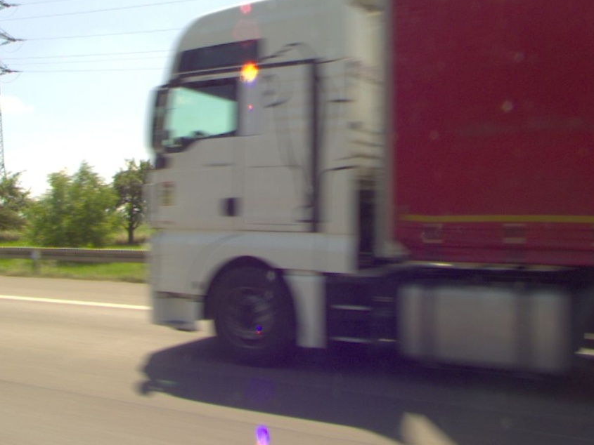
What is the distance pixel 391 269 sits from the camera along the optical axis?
6.25 m

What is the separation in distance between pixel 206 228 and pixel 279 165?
3.92ft

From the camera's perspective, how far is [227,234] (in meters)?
7.15

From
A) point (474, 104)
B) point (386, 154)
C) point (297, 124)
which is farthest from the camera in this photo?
point (297, 124)

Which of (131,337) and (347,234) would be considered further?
(131,337)

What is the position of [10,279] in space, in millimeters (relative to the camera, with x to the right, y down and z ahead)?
(-6924, 1337, 16257)

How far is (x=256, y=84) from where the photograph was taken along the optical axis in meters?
7.81

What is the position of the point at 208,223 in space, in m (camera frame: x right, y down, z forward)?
(-0.94, 0.01, 7.23)

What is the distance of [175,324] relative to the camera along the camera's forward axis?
31.3 feet

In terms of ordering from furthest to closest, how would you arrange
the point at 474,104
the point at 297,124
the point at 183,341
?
the point at 183,341 → the point at 297,124 → the point at 474,104

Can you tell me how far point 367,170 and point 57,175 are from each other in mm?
35795

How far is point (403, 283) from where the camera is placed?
6240mm

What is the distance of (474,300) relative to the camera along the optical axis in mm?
5928

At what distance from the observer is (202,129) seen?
6.88 metres

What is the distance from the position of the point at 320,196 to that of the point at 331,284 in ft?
2.66

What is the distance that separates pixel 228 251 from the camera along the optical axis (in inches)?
279

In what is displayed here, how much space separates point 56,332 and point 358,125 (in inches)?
194

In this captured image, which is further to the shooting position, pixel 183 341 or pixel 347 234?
pixel 183 341

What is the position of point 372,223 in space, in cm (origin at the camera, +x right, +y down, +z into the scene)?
(67, 1, 629)

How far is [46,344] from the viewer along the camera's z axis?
26.1ft

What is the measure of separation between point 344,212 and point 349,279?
60 centimetres

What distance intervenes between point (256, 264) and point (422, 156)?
2.09 metres
